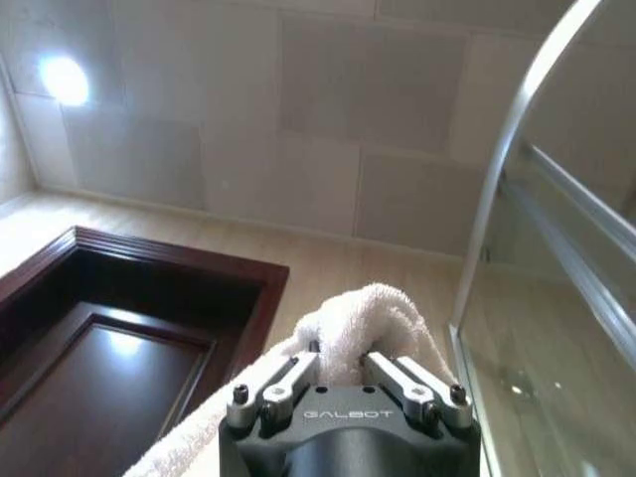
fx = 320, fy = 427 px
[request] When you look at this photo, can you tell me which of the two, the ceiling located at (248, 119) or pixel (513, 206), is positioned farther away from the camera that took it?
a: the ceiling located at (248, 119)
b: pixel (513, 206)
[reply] a
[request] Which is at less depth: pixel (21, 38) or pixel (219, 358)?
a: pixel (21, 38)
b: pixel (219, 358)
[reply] b
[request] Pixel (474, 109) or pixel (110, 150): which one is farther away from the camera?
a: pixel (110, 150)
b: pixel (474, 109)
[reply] a
